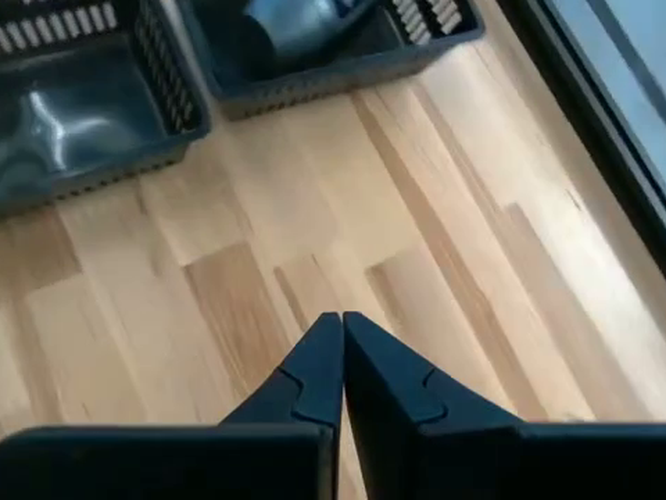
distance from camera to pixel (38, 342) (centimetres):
20
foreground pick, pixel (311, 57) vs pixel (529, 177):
pixel (311, 57)
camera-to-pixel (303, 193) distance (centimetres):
25
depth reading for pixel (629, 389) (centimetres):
28
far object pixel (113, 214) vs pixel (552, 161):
pixel (552, 161)
